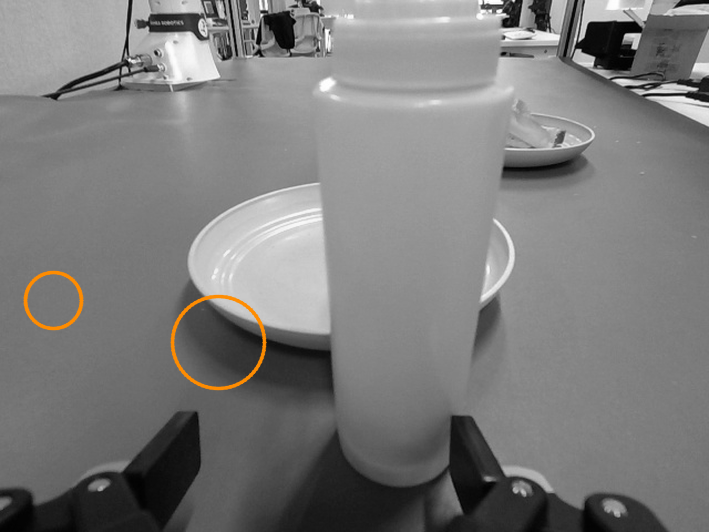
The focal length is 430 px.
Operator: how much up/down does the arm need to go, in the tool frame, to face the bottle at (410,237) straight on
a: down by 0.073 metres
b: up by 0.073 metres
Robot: b
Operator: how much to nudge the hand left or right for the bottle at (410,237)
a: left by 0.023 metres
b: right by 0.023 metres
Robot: b
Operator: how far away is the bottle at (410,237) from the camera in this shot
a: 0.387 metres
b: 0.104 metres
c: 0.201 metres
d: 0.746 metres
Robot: b
